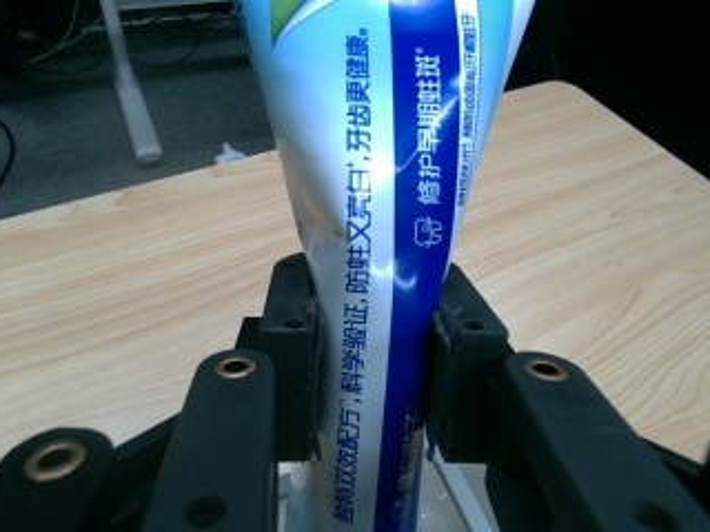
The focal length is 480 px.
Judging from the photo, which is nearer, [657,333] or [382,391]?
[382,391]

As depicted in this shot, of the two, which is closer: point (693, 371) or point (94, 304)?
point (94, 304)

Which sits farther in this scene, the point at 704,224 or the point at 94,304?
the point at 704,224

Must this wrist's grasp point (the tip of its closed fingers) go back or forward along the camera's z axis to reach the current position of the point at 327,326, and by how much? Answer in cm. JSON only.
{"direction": "back", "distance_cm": 3.0}

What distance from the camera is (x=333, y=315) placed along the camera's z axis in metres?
0.083

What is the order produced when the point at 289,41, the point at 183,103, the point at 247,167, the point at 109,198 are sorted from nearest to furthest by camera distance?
the point at 289,41 → the point at 109,198 → the point at 247,167 → the point at 183,103

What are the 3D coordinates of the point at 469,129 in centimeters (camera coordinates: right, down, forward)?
(1.8, -2.1, 7.6)

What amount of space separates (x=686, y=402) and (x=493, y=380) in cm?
29.2

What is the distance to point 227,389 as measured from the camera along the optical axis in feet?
0.215

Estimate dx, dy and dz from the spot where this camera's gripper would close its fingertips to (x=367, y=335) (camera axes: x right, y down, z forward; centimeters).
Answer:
(0.2, 0.4, -3.2)

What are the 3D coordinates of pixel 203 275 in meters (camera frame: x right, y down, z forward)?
(-0.100, 0.007, 0.309)

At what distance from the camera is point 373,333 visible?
0.082 m

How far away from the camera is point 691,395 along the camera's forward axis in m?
0.306

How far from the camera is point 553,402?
2.62 inches

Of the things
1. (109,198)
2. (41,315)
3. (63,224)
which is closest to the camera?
(41,315)

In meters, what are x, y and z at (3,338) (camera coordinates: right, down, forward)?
(-0.204, 0.042, 0.262)

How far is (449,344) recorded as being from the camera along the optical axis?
7.9 cm

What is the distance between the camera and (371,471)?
87 mm

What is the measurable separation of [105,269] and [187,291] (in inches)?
2.26

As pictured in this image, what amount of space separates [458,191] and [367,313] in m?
0.025

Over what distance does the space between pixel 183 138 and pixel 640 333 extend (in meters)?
1.297

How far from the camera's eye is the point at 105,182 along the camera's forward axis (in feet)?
3.953

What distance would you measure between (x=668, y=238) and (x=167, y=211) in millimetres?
382

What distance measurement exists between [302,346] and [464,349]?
0.026m

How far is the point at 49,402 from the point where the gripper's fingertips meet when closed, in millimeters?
220

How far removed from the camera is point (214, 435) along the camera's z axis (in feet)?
0.187

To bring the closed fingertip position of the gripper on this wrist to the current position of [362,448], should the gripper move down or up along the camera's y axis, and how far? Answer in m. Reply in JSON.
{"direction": "down", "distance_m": 0.025}
